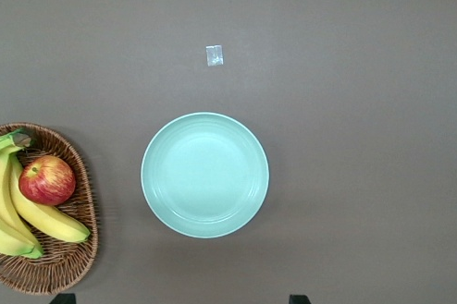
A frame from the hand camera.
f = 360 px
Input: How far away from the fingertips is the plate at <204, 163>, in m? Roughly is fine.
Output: 0.41 m
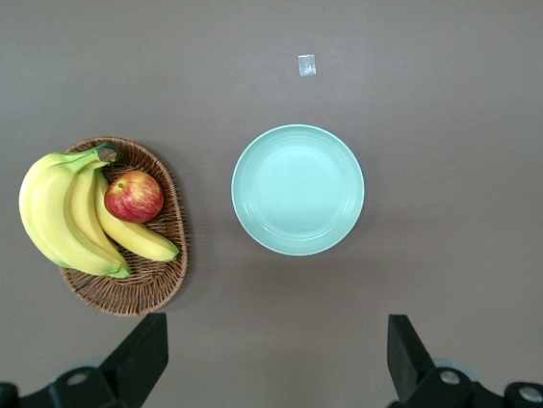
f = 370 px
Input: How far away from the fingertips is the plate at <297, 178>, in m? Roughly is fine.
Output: 0.41 m
